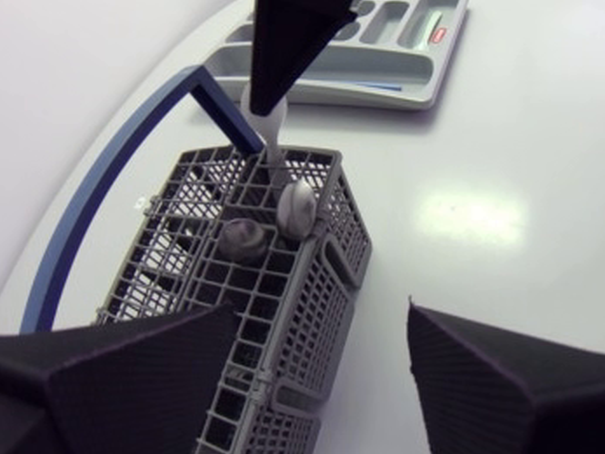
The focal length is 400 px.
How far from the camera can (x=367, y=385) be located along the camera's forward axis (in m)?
0.29

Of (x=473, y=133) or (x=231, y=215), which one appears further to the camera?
(x=473, y=133)

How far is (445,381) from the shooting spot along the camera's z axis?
0.238 feet

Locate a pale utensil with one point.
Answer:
[267,124]

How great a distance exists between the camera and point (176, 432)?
7.7 centimetres

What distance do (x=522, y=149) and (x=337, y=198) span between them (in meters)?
0.22

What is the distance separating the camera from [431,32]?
19.52 inches

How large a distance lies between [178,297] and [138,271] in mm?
41

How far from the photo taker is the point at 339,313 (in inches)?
11.29

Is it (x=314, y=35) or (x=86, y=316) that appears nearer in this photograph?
(x=314, y=35)

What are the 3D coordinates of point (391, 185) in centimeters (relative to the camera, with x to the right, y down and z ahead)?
(8.7, -4.0, 38.1)

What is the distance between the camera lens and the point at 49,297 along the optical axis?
14.8 centimetres

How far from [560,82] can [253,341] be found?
435 millimetres

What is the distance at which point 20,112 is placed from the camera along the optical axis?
548 mm

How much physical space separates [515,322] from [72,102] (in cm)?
77.5

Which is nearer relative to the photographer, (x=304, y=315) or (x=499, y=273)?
(x=304, y=315)

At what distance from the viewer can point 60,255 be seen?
0.504ft

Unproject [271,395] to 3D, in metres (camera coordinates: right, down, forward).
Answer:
(-0.018, 0.091, 0.201)
